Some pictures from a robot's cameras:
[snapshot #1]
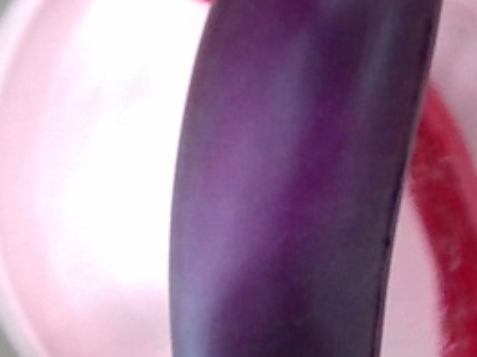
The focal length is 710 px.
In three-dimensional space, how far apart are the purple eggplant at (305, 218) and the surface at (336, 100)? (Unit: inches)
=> 0.7
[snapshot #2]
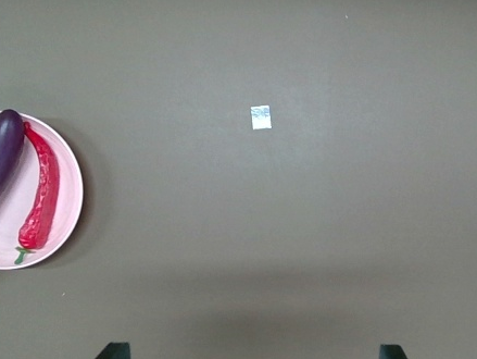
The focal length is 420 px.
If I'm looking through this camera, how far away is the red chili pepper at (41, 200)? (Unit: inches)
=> 21.5
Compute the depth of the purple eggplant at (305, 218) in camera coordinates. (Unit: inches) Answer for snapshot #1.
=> 3.9
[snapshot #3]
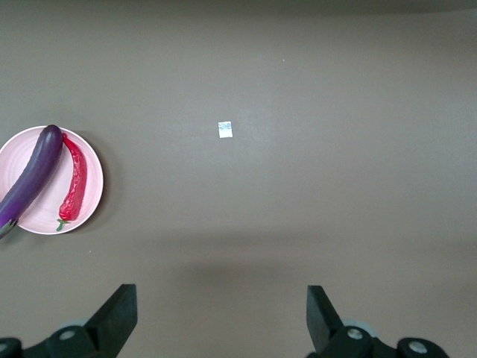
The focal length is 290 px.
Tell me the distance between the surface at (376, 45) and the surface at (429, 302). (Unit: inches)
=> 20.2
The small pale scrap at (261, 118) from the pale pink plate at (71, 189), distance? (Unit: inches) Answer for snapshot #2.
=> 10.3
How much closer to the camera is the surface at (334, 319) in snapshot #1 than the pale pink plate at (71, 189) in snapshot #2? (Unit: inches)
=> 17.9
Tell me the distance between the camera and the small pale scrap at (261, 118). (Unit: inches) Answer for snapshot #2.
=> 21.7
